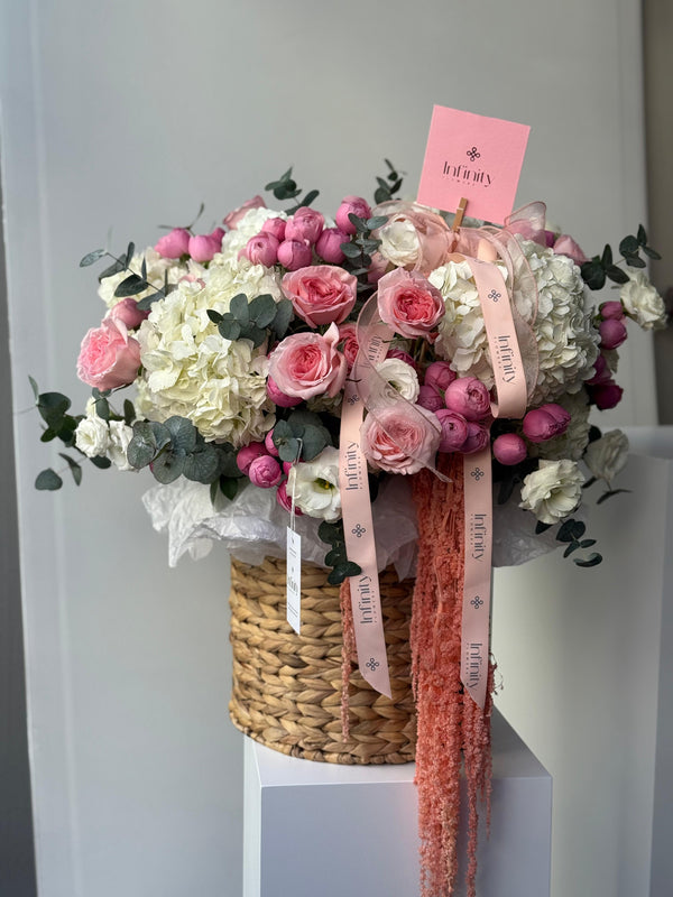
Q: I need the actual distance from the white lisianthus flower @ <316, 486> to the price tag @ <294, 579>, not the on-screen one.
[1] 4 centimeters
[2] 9 centimeters
[3] 6 centimeters
A: [2]
Q: Are the camera and the white lisianthus flower @ <316, 486> separated by more than 300 centimeters?
[1] No
[2] Yes
A: [1]
Q: How far from the wicker basket @ <312, 671> is the spot at pixel <512, 607>?
[1] 92 centimeters
[2] 58 centimeters
A: [2]
Q: Could you estimate how far the wicker basket @ <312, 671> is from the camera?
[1] 150 centimeters
[2] 35 centimeters
[3] 73 centimeters
[4] 310 centimeters
A: [1]
